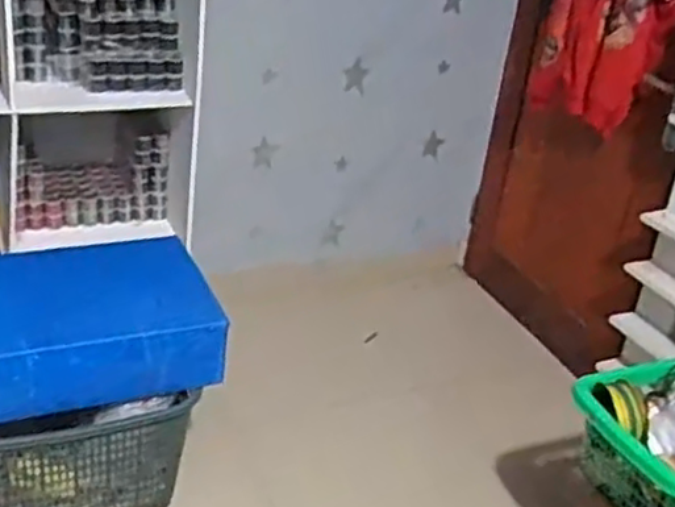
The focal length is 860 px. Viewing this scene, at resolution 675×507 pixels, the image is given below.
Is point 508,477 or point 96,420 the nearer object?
point 96,420

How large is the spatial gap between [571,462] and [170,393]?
3.189ft

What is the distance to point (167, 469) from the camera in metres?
1.96

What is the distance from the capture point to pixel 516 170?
2.70 m

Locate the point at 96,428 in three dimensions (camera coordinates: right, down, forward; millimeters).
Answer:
(-501, 364, 1798)

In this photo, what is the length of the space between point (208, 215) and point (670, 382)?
4.799ft

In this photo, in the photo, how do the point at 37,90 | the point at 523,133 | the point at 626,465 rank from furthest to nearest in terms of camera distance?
the point at 523,133 > the point at 37,90 > the point at 626,465

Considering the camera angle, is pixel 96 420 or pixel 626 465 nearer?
pixel 626 465

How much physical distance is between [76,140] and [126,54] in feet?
0.93

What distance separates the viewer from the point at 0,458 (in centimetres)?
174.3

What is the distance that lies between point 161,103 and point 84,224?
0.41 meters

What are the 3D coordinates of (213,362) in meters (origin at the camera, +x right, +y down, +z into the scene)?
(-0.264, 0.233, 1.845)

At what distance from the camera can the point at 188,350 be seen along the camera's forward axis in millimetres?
1819

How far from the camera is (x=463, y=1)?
107.16 inches

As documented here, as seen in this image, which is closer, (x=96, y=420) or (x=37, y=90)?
(x=96, y=420)

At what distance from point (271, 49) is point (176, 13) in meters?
0.54

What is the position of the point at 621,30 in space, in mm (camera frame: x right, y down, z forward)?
(733, -573, 2226)

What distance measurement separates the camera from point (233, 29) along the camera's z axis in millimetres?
2503

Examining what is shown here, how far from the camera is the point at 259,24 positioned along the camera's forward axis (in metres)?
2.54

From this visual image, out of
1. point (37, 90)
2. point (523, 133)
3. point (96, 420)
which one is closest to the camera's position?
point (96, 420)

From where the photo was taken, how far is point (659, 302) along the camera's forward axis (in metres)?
2.27

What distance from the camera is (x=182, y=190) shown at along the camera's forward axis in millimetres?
2327

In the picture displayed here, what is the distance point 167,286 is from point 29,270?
12.68 inches
